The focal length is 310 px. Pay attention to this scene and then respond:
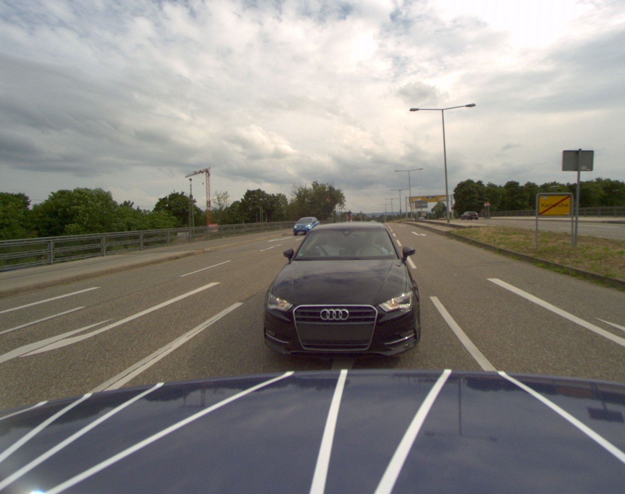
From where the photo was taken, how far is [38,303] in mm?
8091

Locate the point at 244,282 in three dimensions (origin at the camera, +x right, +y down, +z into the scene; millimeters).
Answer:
(-1727, 888, 8515)

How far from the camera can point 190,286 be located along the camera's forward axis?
8548 millimetres

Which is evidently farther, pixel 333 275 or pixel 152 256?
pixel 152 256

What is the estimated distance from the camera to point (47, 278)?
10.7 meters

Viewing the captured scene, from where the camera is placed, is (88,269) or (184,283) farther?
(88,269)

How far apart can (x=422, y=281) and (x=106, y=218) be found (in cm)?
8023

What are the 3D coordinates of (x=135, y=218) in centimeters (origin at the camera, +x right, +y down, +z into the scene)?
(-3948, -682, 7429)

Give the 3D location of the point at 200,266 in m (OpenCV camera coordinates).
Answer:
(-4.13, 0.66, 12.28)

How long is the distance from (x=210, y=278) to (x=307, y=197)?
7116 cm

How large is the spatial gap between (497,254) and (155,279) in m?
11.3

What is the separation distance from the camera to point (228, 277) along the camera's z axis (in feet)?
30.7

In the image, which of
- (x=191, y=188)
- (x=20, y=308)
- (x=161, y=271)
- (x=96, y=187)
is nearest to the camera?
(x=20, y=308)

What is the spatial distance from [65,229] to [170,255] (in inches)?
2883

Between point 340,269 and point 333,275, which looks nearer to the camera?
point 333,275

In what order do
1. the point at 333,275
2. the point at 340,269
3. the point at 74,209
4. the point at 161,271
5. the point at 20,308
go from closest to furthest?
1. the point at 333,275
2. the point at 340,269
3. the point at 20,308
4. the point at 161,271
5. the point at 74,209

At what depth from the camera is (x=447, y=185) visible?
25043 millimetres

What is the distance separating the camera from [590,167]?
781 centimetres

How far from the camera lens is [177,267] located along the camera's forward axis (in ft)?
41.3

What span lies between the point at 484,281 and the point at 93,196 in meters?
85.0

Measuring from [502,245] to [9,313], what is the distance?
14127mm

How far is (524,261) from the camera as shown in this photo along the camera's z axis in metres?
8.30

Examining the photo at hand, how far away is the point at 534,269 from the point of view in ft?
25.9
